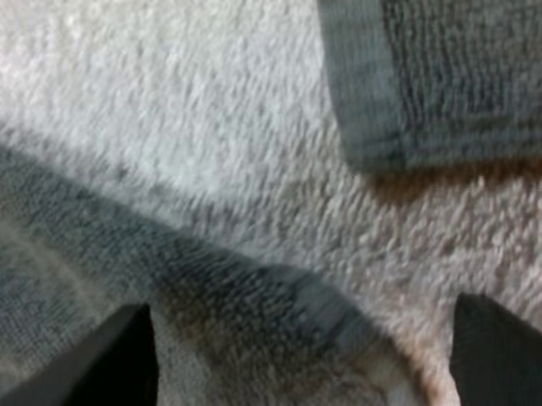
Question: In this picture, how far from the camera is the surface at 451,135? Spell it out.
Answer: eleven centimetres

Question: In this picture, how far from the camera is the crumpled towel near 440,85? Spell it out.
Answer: eleven centimetres

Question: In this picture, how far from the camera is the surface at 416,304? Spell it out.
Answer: twelve centimetres

